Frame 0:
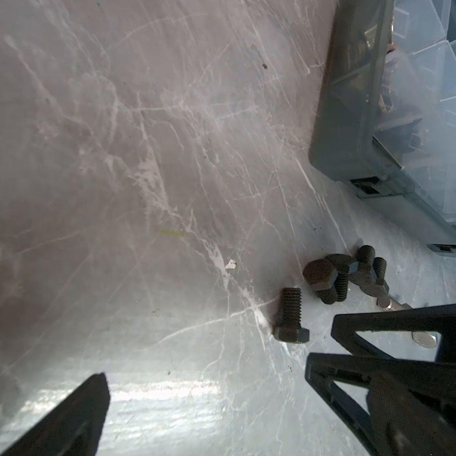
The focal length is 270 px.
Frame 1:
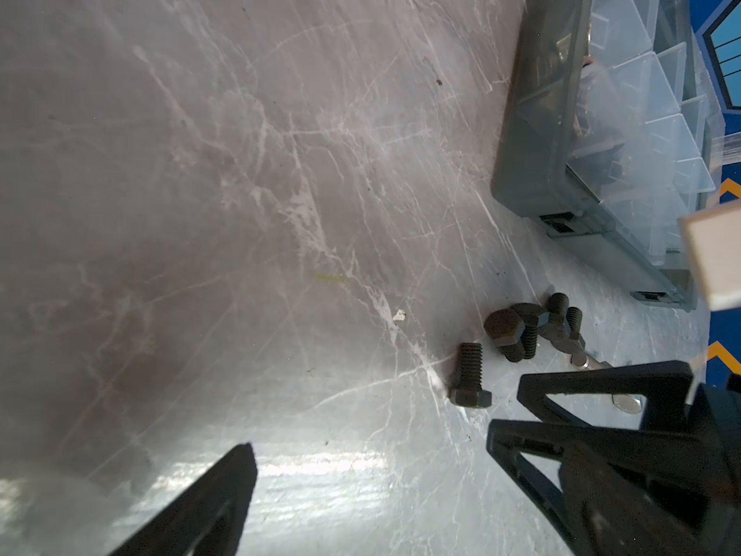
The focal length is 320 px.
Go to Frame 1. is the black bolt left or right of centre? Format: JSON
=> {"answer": "right"}
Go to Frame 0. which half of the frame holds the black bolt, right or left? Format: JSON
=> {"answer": "right"}
